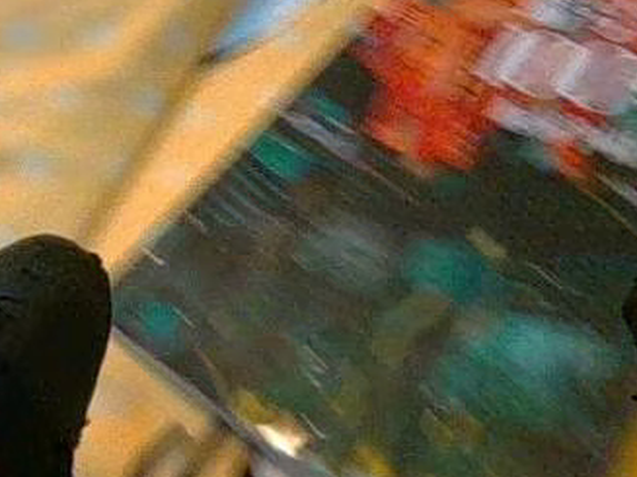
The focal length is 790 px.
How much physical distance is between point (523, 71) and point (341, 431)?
0.122m

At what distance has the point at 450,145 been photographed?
229 millimetres

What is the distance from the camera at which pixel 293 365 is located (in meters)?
0.200

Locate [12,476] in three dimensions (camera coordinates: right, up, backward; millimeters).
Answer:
(-27, -21, -71)

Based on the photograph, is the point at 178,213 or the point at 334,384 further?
the point at 178,213

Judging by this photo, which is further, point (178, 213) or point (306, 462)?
point (178, 213)

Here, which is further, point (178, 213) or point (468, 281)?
point (178, 213)

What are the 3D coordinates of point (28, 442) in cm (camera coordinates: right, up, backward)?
(-2.7, -1.9, -7.4)

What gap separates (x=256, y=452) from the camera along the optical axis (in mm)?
203

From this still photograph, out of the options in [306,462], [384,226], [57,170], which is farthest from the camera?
[57,170]

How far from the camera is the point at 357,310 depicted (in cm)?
20.4

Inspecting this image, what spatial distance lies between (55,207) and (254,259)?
0.243ft

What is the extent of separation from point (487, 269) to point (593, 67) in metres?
0.075

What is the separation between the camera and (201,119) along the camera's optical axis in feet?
0.900

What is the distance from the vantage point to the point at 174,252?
0.772ft

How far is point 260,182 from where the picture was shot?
0.799 ft

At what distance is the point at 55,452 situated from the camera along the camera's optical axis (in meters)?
0.080

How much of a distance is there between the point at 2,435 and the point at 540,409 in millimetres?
130

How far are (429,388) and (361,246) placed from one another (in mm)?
48

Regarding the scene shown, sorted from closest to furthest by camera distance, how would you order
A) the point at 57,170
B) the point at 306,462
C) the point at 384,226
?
the point at 306,462 → the point at 384,226 → the point at 57,170

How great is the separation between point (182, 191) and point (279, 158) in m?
0.034

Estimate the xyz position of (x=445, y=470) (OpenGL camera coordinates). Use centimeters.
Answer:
(2.7, -4.9, -17.1)

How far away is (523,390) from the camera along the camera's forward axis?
0.177 m
